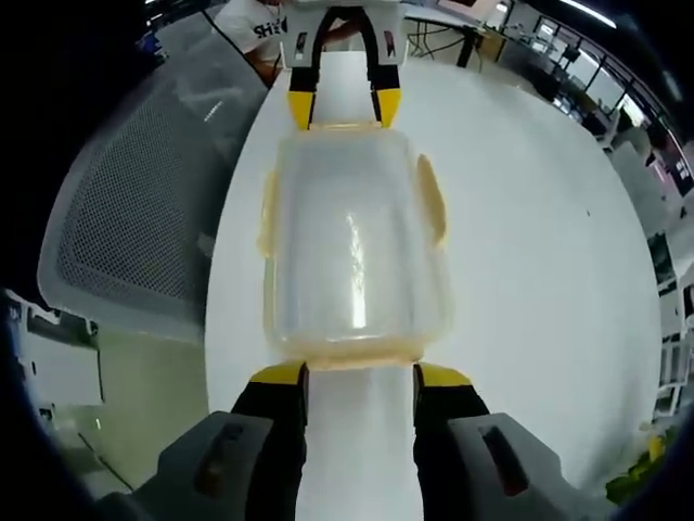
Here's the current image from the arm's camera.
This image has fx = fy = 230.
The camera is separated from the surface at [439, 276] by 202 millimeters.
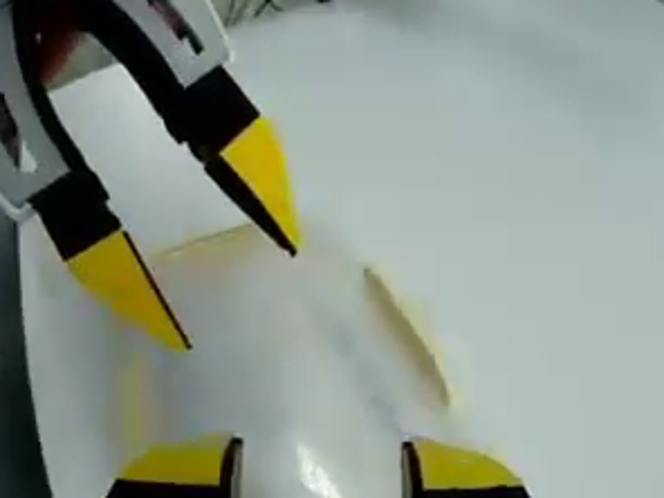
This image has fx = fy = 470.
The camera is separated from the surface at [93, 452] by 215 millimeters.
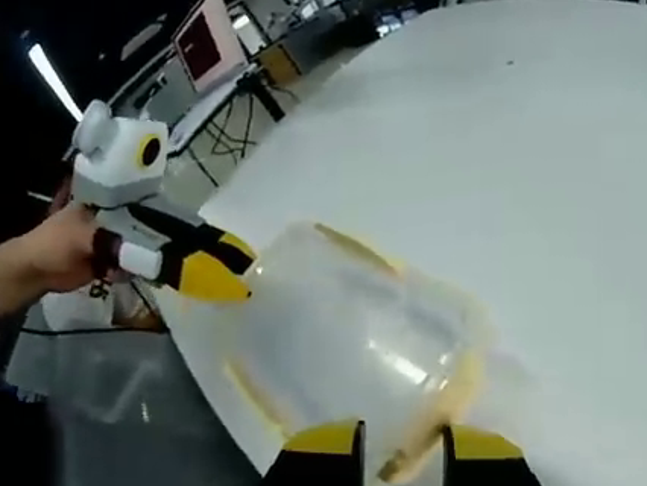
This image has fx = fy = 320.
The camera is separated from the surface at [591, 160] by 206 millimeters.
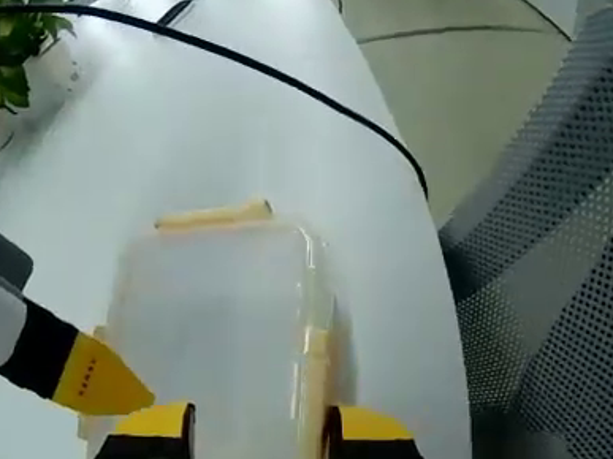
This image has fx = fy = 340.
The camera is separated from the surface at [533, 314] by 153 millimeters.
